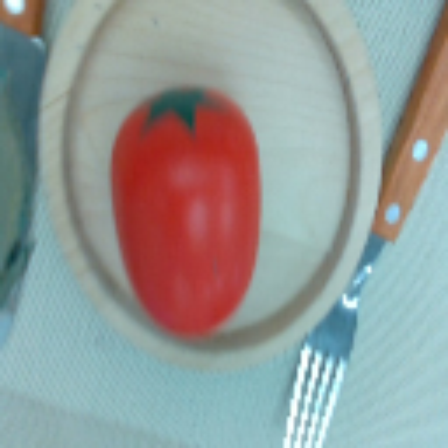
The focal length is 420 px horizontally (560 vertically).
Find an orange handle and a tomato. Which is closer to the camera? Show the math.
Orange handle: pixel (411, 148), depth ≈ 18.8 cm
Tomato: pixel (183, 208), depth ≈ 15.0 cm
Compare the depths: 15.0 < 18.8
Answer: tomato
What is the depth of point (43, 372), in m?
0.225
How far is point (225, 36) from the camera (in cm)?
17.3
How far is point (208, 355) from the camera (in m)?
0.207
